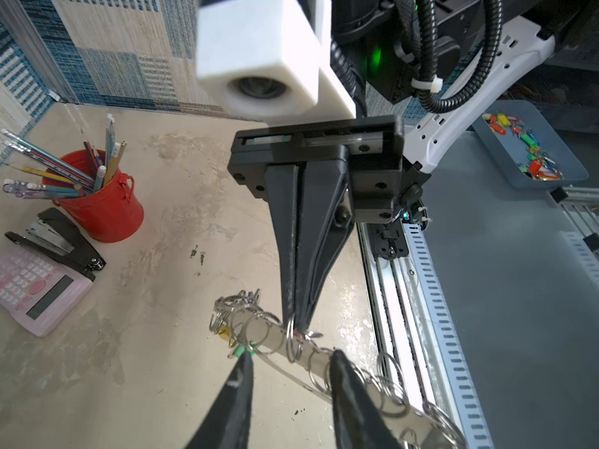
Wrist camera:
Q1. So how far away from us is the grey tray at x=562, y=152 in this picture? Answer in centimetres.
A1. 69.0 cm

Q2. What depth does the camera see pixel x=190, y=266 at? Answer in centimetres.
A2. 42.6 cm

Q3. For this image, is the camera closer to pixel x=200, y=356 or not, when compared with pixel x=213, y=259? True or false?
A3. true

